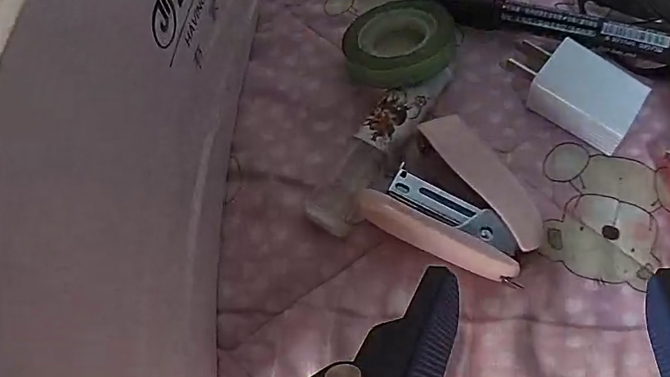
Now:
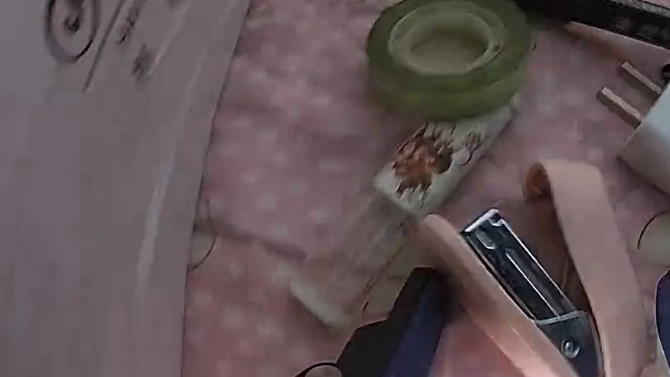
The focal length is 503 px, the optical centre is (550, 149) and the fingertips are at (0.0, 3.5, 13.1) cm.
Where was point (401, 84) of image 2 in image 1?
[367, 68]
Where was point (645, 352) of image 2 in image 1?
[548, 241]
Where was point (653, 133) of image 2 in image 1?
[542, 91]
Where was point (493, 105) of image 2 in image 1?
[431, 75]
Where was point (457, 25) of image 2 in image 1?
[404, 25]
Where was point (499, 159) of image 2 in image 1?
[439, 113]
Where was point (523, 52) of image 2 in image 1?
[450, 40]
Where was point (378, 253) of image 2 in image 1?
[363, 179]
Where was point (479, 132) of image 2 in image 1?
[424, 95]
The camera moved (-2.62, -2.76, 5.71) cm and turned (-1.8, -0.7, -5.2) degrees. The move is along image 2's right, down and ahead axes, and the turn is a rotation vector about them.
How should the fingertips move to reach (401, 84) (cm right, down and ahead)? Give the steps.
Same point in image 1: (367, 68)
Lens distortion: too large to triangulate
Estimated depth ≈ 12.8 cm
Right of the camera = (x − centre x) × depth / focal length = (401 − 550) × 12.8 / 503 = -3.8 cm
Down from the camera = (y − centre y) × depth / focal length = (84 − 149) × 12.8 / 503 = -1.7 cm
From the fingertips = (right, down, depth) − fingertips = (-3.8, -1.7, 12.8) − (0.0, 3.5, 13.1) = (-3.8, -5.2, -0.3) cm
Between the fingers? no
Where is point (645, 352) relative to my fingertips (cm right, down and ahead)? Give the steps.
Same point in image 1: (548, 241)
Lens distortion: too large to triangulate
Estimated depth ≈ 11.7 cm
Right of the camera ≈ 2.4 cm
Down from the camera ≈ 5.1 cm
From the fingertips = (right, down, depth) − fingertips = (2.4, 5.1, 11.7) − (0.0, 3.5, 13.1) = (2.4, 1.6, -1.4) cm
Between the fingers? maybe
